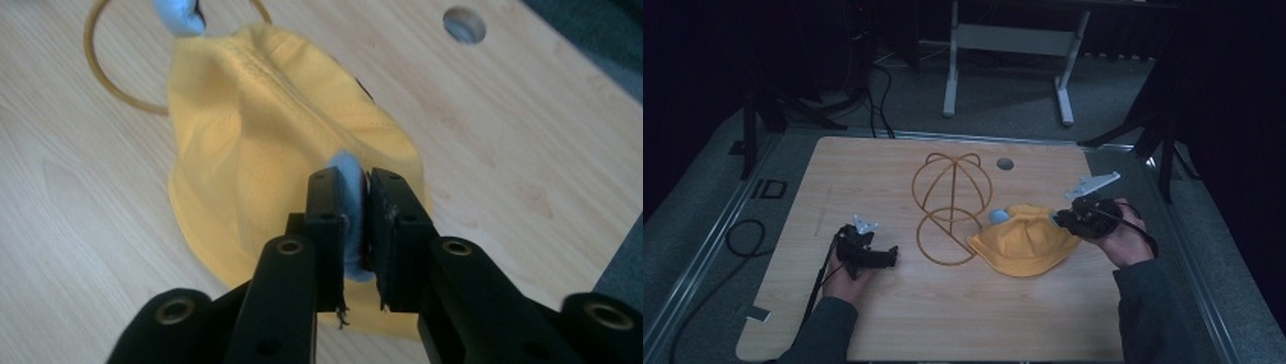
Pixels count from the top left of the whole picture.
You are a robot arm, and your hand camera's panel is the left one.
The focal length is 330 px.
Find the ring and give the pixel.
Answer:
[111, 86]

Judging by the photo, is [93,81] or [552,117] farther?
[552,117]

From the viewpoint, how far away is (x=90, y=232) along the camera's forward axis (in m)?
0.237

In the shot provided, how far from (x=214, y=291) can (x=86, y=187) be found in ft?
0.408

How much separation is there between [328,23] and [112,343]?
0.322 m

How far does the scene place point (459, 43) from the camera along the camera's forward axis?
13.56 inches

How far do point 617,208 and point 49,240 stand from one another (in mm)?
483

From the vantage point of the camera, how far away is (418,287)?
79mm

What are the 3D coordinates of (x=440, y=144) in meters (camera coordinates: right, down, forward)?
(0.110, -0.034, 0.304)

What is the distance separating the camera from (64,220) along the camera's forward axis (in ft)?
0.776

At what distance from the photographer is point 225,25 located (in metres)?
0.308

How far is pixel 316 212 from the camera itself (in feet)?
0.264

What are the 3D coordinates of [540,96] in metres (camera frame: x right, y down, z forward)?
(0.228, -0.088, 0.339)

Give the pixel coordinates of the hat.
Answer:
[250, 136]

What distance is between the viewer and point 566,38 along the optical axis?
1.241 meters

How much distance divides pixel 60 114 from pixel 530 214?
1.329ft

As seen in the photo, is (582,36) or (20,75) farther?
(582,36)

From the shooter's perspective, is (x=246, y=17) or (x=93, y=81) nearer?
(x=93, y=81)

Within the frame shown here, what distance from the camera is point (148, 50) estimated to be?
0.940ft
